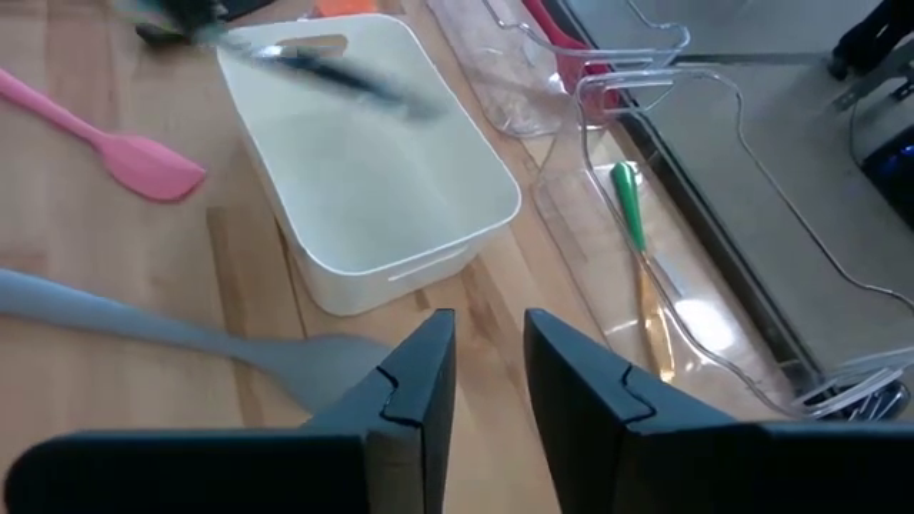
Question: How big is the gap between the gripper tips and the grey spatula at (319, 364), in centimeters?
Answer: Approximately 20.9 centimeters.

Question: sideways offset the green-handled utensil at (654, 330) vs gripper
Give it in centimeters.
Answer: For the green-handled utensil at (654, 330): 14.7 centimeters right.

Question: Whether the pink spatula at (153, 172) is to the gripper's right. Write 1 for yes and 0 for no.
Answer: 0

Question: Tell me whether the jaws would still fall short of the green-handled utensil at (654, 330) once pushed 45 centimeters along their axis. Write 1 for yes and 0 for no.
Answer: 0

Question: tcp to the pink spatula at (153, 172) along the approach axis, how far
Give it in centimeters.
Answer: Approx. 22.2 centimeters.

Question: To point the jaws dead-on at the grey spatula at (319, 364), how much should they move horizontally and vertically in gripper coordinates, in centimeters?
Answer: Shift 9.5 centimeters left and 11.0 centimeters down.

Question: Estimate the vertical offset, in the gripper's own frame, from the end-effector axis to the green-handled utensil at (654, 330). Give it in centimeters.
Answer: The gripper should go 13.1 centimeters down.

